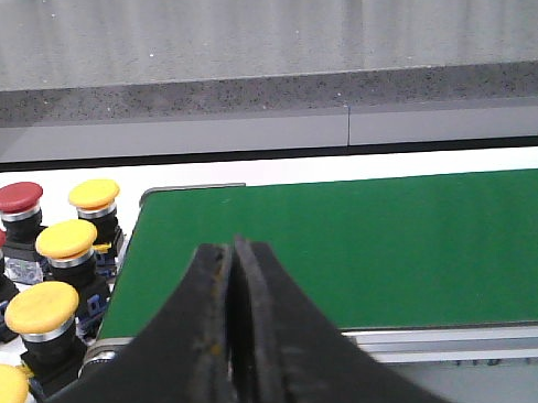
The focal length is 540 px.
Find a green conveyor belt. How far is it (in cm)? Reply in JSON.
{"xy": [476, 248], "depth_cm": 31.4}
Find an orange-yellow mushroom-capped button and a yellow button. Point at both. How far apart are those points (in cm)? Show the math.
Orange-yellow mushroom-capped button: at (67, 239), depth ≈ 34.7 cm
Yellow button: at (41, 308), depth ≈ 29.1 cm
Difference in the image plane ≈ 2.8 cm
Depth difference = 34.7 - 29.1 = 5.6 cm
Total distance = sqrt(difference in the image plane^2 + depth difference^2) = sqrt(2.8^2 + 5.6^2) = 6.3 cm
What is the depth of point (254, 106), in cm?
57.6
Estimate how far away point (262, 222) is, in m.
0.356
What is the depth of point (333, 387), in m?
0.061
